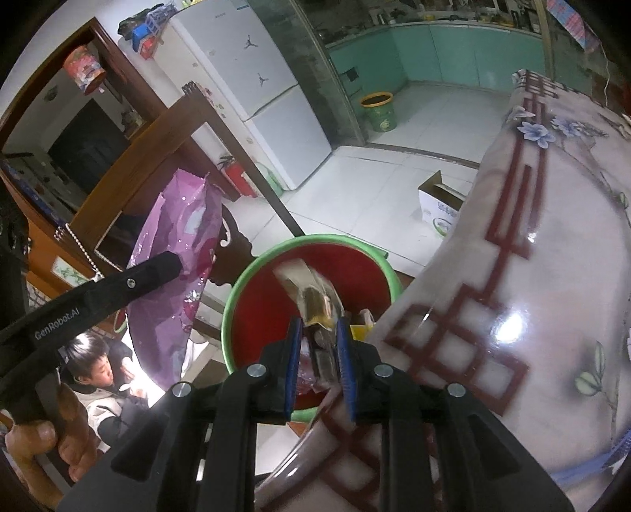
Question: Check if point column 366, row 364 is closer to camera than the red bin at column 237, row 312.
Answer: Yep.

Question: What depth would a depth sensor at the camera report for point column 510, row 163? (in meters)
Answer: 0.175m.

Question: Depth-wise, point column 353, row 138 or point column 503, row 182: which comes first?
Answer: Point column 503, row 182.

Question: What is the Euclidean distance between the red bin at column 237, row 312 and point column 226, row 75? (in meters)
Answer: 1.275m.

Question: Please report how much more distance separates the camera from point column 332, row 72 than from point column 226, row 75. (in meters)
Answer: 0.225m.

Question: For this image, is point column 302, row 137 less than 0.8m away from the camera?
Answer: Nope.

